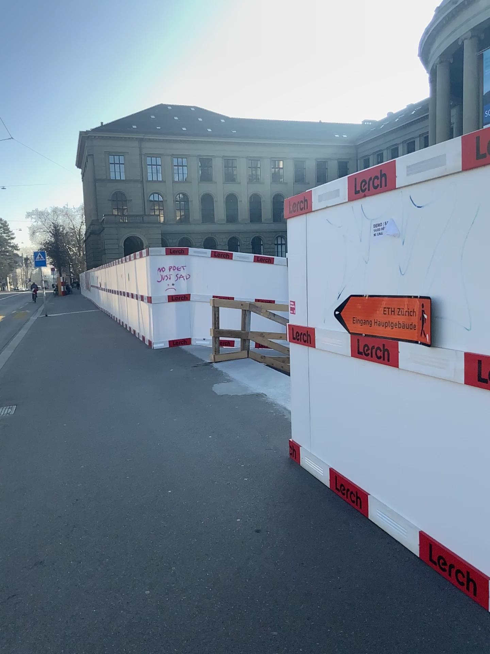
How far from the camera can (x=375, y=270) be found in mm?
3160

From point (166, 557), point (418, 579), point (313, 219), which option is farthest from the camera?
point (313, 219)

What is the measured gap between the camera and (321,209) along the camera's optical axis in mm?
3709

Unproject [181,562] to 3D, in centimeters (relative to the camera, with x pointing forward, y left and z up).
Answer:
(294, 34, -131)

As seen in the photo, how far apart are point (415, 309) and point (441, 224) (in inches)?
17.9

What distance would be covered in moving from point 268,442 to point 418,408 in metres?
2.33

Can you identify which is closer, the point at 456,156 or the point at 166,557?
the point at 456,156

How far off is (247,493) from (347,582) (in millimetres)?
1234

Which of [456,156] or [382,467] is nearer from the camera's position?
[456,156]

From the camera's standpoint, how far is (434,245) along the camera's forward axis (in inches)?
104

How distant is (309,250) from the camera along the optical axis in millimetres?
3934

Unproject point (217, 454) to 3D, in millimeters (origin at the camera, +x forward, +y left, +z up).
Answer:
(4613, 230, -1148)

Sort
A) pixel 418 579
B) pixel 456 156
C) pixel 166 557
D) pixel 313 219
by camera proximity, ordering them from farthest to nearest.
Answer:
pixel 313 219 → pixel 166 557 → pixel 418 579 → pixel 456 156

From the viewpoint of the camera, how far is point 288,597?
256cm

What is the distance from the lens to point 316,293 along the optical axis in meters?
3.86

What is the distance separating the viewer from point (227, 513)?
3.47 metres

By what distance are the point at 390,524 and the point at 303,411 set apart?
1.23 meters

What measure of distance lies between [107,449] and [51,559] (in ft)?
5.93

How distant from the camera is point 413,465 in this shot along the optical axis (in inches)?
113

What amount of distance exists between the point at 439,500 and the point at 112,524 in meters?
1.97

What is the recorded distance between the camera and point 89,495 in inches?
151

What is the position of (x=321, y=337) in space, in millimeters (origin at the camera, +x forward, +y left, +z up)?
(3814, -547, -122)

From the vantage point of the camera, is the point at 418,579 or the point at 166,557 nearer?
the point at 418,579
